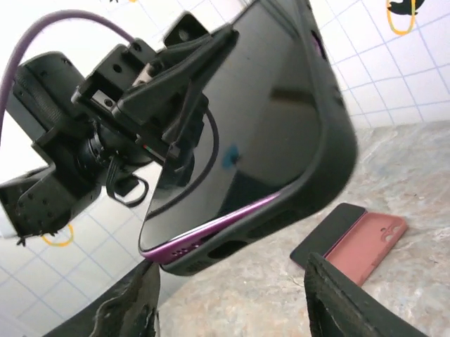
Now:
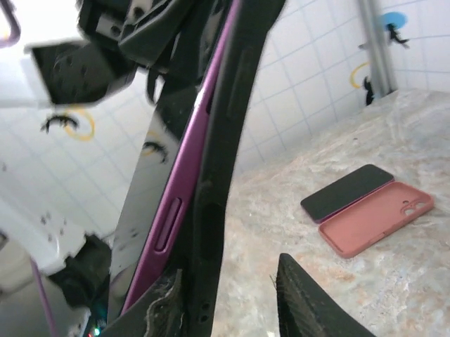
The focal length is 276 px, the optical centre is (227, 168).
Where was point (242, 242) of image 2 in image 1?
[243, 313]
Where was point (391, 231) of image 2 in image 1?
[378, 260]
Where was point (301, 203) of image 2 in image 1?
[290, 256]
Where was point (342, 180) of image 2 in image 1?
[322, 223]
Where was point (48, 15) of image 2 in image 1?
[19, 136]
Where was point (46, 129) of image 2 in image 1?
[23, 242]
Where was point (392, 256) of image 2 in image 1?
[387, 285]
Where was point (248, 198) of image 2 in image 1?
[239, 265]
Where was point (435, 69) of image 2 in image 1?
[369, 110]
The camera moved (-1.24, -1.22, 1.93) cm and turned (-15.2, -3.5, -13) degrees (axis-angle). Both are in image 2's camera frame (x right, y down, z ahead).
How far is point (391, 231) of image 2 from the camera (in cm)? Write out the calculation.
In image 1: (378, 260)
Lens distortion: small
Without the rotation = (378, 260) rotated by (15.2, 3.5, 13) degrees = (374, 218)
Disparity in x = 374 − 391 = -17 px
Pixels from centre = 374 − 227 = 147 px
Depth = (focal length × move right − pixels from centre × move ahead) ÷ disparity = (276 × (-1.24) − 147 × 1.93) ÷ (-17) = (-342.24 − 283.71) ÷ (-17) = -625.95 ÷ (-17) = 36.8 cm
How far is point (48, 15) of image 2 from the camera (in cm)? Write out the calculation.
In image 1: (19, 136)
Lens distortion: small
Without the rotation = (19, 136) rotated by (15.2, 3.5, 13) degrees = (48, 13)
Disparity in y = 13 − 15 = -2 px, too small to triangulate
Estimated depth ≈ 56.8 cm
